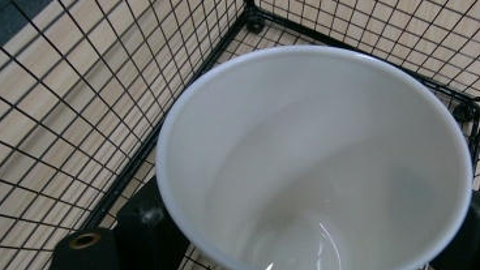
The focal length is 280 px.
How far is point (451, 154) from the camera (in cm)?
6.1
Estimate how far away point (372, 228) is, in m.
0.094
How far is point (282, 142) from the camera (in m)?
0.096
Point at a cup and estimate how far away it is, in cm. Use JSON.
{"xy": [315, 176], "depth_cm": 10.9}
